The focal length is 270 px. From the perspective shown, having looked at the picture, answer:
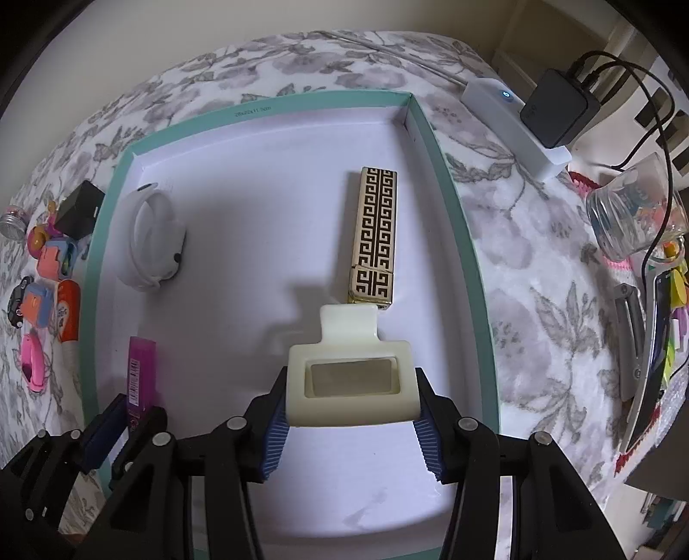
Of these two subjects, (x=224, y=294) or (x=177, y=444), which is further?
(x=224, y=294)

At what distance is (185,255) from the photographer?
140 millimetres

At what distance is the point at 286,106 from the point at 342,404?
189 mm

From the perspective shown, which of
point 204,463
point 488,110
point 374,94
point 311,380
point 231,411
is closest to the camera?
point 204,463

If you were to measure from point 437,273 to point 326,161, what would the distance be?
10.2 centimetres

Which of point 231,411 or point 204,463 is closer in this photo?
point 204,463

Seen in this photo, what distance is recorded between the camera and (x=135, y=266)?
0.10 meters

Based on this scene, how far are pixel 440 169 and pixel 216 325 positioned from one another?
0.503 ft

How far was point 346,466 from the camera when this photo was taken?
0.12 m

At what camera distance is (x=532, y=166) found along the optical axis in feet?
0.54

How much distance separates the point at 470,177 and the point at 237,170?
0.543ft

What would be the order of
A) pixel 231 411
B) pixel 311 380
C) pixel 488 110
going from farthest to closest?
1. pixel 488 110
2. pixel 231 411
3. pixel 311 380

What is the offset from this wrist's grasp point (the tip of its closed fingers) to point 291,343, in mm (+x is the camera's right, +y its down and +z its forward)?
(-31, -17, 2)

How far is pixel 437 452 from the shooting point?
0.07 metres

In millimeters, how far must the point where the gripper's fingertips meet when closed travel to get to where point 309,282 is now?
54

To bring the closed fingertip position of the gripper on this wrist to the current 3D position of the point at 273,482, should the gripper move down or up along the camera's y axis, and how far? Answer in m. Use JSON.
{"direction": "down", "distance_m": 0.060}

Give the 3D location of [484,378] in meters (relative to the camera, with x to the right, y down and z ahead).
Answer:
(0.065, 0.036, 0.112)

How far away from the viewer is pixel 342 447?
0.399 ft

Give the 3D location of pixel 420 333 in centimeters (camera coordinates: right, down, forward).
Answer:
(3.7, 1.6, 13.5)

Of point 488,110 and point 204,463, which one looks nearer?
point 204,463

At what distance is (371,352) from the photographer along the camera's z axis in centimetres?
10.5

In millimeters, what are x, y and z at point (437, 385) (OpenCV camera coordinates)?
(47, 43, 130)

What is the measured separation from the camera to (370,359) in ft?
0.34

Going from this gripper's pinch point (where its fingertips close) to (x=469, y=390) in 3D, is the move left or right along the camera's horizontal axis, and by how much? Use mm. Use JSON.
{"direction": "right", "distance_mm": 63}

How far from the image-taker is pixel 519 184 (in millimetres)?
165

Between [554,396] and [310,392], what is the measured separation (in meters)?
0.16

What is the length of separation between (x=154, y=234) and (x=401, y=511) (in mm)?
209
